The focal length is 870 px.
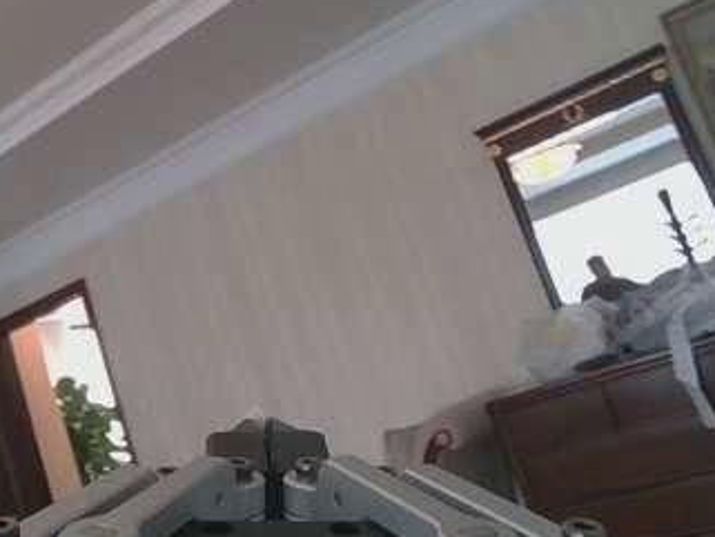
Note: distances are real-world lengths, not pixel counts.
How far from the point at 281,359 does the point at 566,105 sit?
1.742m

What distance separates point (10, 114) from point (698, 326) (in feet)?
9.005

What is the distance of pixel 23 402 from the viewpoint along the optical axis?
5212 mm

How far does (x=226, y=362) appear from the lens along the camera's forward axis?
173.36 inches

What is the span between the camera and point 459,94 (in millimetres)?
3813

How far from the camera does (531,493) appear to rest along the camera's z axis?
3202 mm

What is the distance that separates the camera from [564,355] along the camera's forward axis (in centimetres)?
327.0

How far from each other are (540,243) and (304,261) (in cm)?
112.0

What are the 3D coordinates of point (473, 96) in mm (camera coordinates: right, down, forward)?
(476, -728, 3790)

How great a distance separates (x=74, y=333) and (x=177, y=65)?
2113mm

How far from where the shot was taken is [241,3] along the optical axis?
3127 mm

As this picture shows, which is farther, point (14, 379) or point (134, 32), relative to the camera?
point (14, 379)

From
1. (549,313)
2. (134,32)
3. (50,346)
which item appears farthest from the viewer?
(50,346)

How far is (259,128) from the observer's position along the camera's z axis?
423.8 centimetres

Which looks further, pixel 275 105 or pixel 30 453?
pixel 30 453

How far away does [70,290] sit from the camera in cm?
483.6

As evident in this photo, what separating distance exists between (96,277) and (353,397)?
5.521ft

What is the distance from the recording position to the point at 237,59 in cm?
363.0

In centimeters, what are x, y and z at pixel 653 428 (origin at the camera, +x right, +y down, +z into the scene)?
(95.1, 52.2, 304.5)

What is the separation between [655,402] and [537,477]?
48.6cm

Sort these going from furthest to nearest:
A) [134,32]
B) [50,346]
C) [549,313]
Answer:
[50,346] → [549,313] → [134,32]

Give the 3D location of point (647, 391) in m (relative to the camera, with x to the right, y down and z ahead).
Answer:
(0.931, 0.399, 3.045)

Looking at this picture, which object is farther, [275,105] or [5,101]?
[275,105]
